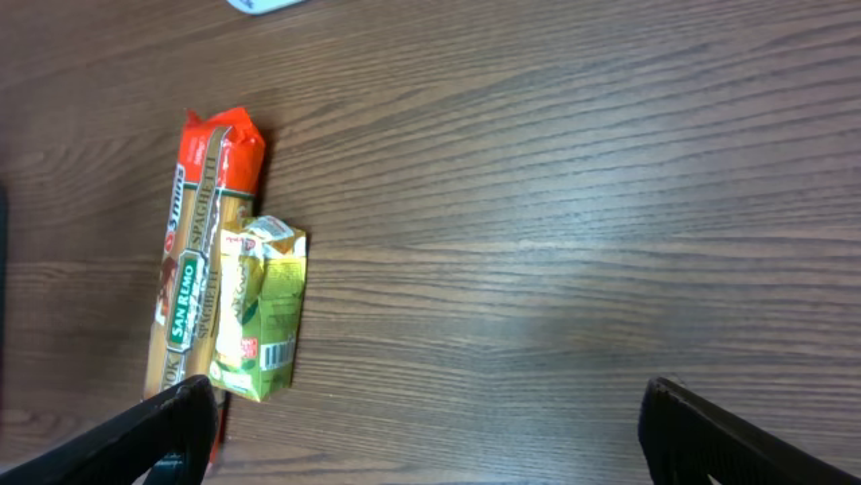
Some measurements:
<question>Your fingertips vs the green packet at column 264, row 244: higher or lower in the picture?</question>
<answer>Lower</answer>
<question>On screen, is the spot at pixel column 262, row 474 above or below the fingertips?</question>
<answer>Below</answer>
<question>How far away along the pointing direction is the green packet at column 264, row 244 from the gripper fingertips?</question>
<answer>0.225 m</answer>
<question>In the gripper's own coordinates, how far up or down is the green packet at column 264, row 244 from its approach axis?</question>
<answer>Down: 0.068 m</answer>
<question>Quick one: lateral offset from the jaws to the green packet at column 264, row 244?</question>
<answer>Left: 0.124 m</answer>
